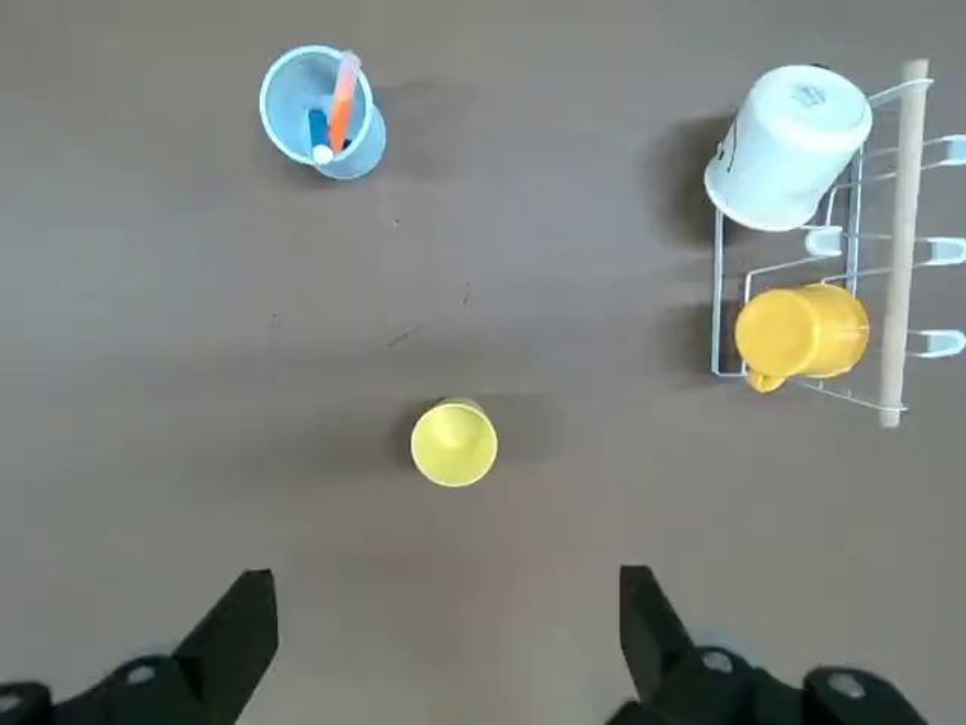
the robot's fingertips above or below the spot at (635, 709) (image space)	above
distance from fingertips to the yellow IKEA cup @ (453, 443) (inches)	15.9
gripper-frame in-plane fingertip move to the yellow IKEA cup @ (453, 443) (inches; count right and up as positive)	[-0.9, -2.6]
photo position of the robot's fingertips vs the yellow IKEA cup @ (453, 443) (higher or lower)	lower
